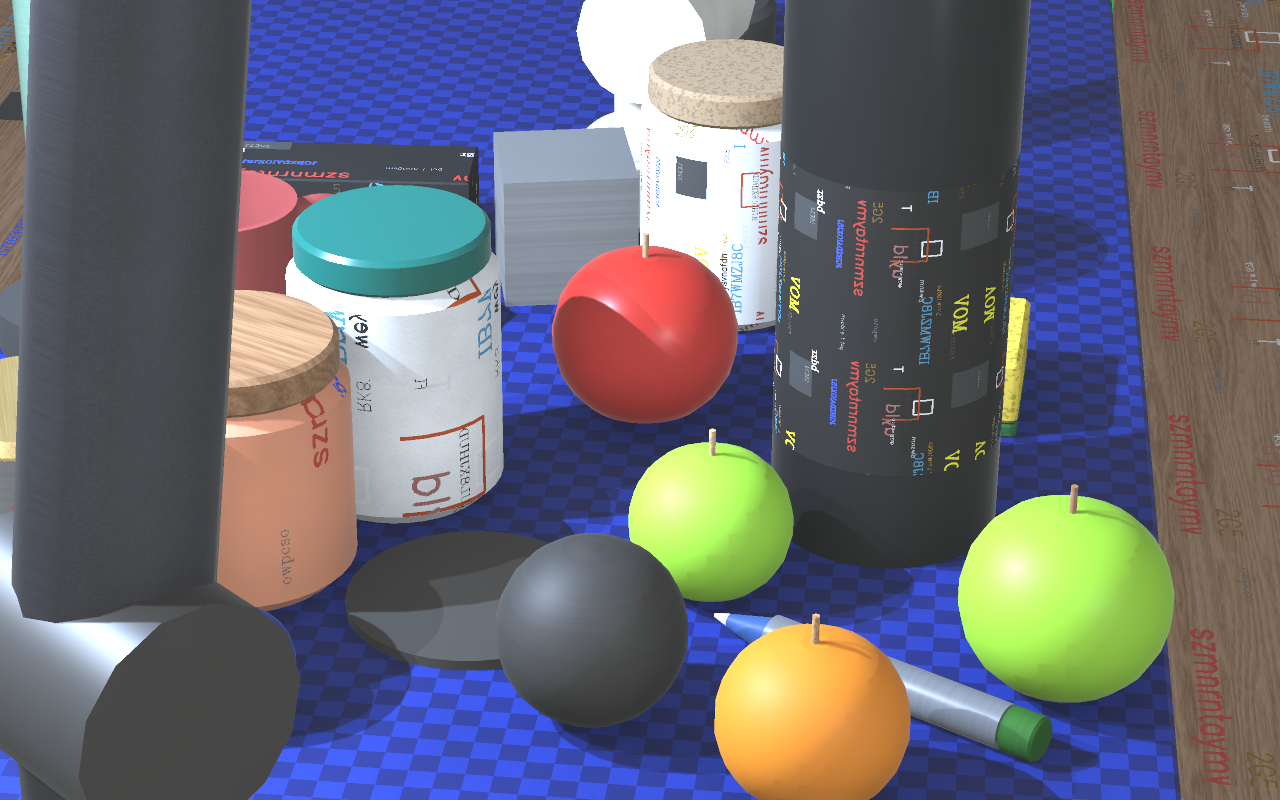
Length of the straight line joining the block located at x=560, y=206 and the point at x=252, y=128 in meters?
Around 0.266m.
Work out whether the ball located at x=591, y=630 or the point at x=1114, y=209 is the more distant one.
That would be the point at x=1114, y=209.
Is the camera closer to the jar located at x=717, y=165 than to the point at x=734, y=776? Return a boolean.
False
